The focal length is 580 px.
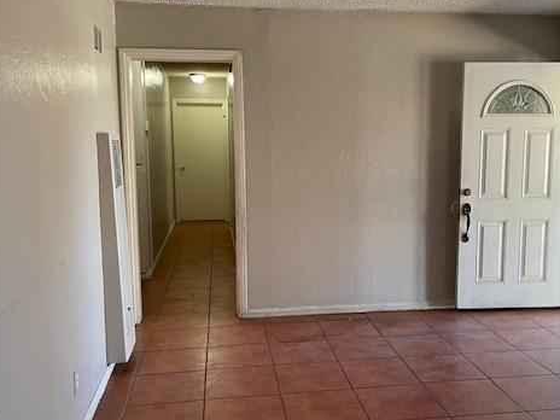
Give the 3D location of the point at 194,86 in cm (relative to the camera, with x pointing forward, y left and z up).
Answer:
(978, 141, 206)

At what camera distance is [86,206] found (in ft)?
9.70

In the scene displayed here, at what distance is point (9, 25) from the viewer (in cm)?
194

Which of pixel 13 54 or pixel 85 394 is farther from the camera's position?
pixel 85 394

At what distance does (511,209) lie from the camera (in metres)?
4.45

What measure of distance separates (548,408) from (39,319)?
8.06ft

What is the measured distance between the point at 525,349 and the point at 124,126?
3.19m

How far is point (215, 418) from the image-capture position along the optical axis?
293cm

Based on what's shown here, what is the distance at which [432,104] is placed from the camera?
4478 mm

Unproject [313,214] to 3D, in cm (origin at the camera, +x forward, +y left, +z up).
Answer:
(451, -26, -3)

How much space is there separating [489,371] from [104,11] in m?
3.29

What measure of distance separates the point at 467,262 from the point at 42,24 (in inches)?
135

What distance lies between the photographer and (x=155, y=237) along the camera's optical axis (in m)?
6.67

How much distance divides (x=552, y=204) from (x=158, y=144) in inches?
195

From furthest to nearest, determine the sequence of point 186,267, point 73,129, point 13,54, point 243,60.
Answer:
1. point 186,267
2. point 243,60
3. point 73,129
4. point 13,54

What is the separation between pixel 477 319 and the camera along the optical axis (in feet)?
14.4

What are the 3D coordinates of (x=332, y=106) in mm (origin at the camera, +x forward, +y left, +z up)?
(4408, -402, 788)

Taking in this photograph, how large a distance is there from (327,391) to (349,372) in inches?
11.8

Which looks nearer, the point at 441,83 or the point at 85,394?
the point at 85,394

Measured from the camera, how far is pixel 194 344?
3985 millimetres

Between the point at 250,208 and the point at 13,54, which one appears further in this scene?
the point at 250,208

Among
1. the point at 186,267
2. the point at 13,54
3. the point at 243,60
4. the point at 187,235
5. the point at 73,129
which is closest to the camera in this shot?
the point at 13,54

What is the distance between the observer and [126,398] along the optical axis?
10.4 ft
